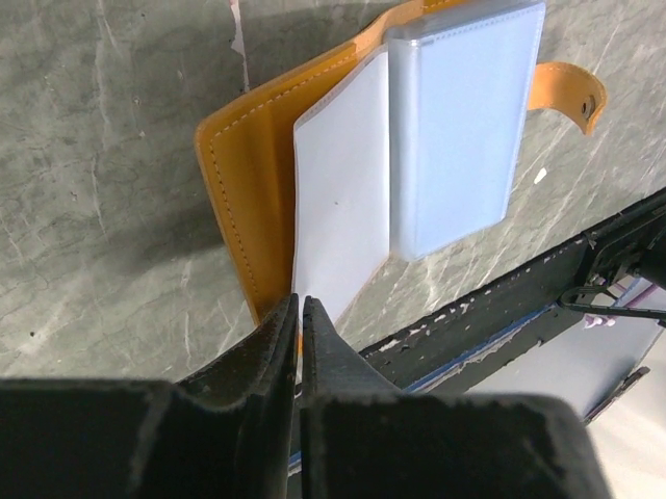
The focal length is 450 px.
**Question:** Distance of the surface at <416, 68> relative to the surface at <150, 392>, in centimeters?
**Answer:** Approximately 13.6cm.

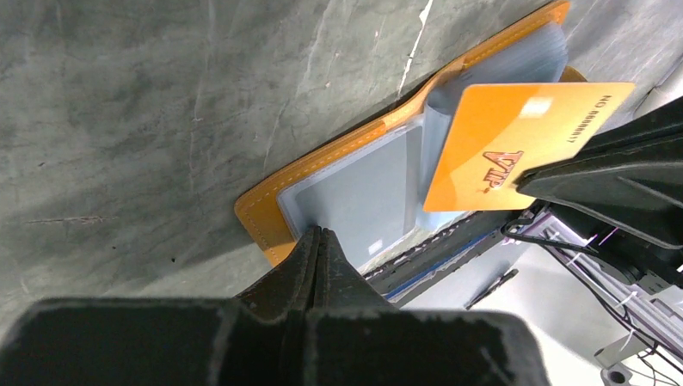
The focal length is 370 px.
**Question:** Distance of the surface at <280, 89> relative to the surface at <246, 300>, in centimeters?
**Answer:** Approximately 5.5cm.

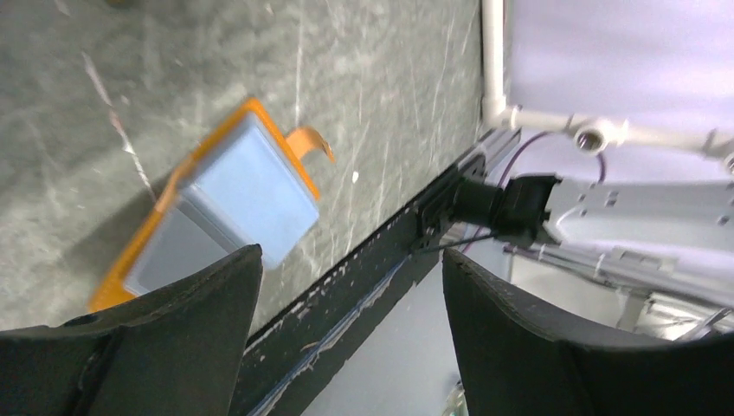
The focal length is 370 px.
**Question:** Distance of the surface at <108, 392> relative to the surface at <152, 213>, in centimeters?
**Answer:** Approximately 16.2cm.

